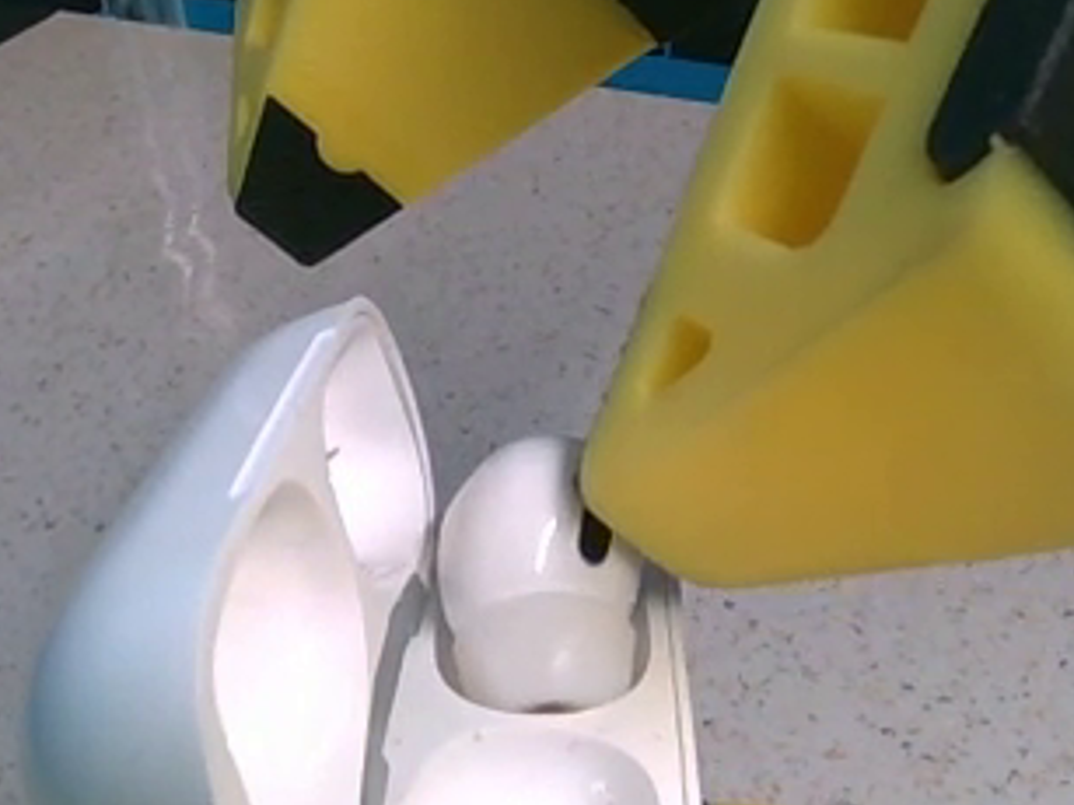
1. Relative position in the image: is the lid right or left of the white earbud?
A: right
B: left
B: left
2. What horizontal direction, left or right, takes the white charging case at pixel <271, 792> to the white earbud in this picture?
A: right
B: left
A: right
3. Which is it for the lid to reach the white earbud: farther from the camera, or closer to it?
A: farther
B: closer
A: farther
